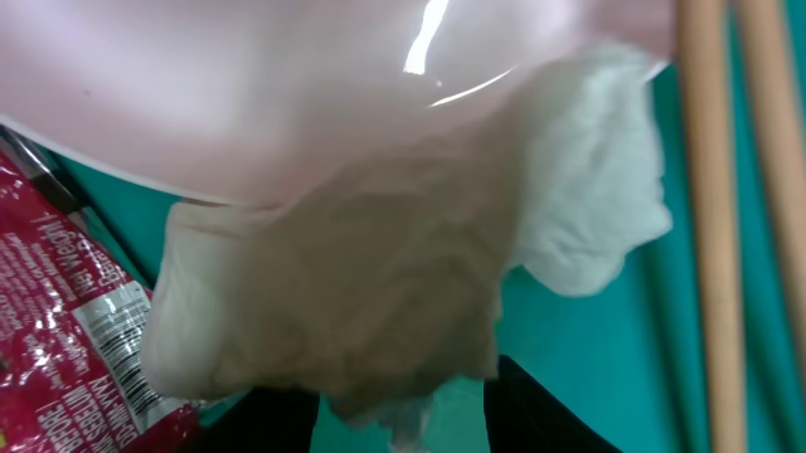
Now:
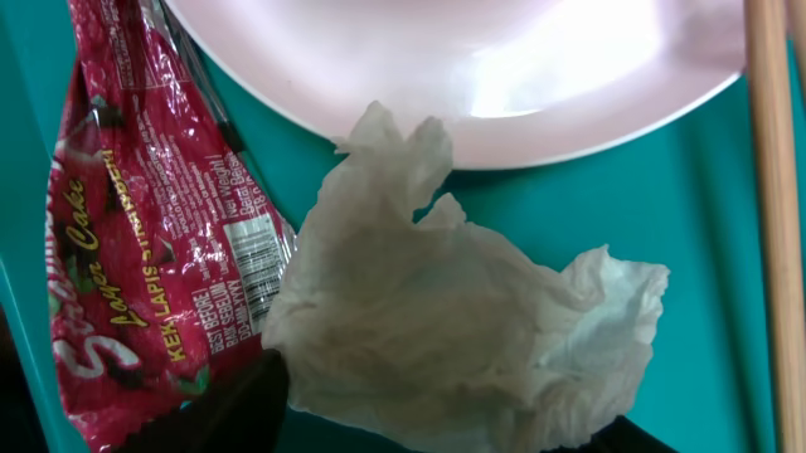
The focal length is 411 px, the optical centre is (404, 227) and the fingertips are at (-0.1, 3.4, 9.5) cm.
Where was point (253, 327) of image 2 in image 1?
[140, 424]
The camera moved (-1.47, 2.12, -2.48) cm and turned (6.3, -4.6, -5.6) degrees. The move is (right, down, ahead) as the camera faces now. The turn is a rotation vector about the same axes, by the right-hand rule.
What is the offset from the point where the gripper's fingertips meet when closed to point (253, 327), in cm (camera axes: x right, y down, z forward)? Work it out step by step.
Match in image 1: (140, 424)
Lens distortion: small
With the camera's turn undone = (140, 424) rotated by (-6.3, 4.6, 5.6) degrees = (151, 445)
Parallax in y = 445 - 327 = 118 px
Pixels from centre = 445 - 227 = 218 px
Depth = (focal length × move down - pixels from centre × move ahead) / parallax = (411 × 2.12 - 218 × (-2.48)) / 118 = (871.32 - (-540.64)) / 118 = 1411.96 / 118 = 12.0 cm
Right of the camera = (x - centre x) × depth / focal length = (253 - 404) × 12.0 / 411 = -4.4 cm
Down from the camera = (y - centre y) × depth / focal length = (327 - 227) × 12.0 / 411 = 2.9 cm
From the fingertips = (right, down, depth) - fingertips = (-4.4, 2.9, 12.0) - (-0.1, 3.4, 9.5) = (-4.3, -0.5, 2.5) cm
Between the fingers? no
